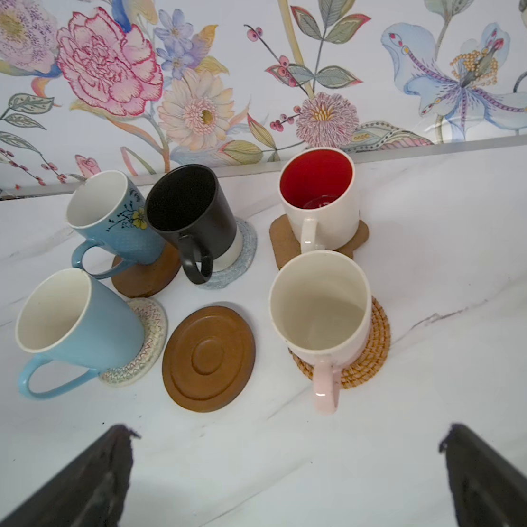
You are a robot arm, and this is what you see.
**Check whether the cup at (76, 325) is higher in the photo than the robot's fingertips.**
Yes.

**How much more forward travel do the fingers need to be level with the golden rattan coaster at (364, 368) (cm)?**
Roughly 18 cm.

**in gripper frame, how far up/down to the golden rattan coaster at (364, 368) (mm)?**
138 mm down.

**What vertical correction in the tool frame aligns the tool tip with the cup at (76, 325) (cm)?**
9 cm down.

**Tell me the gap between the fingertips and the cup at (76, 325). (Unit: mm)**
Roughly 280 mm.

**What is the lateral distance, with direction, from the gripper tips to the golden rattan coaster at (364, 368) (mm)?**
75 mm to the right.

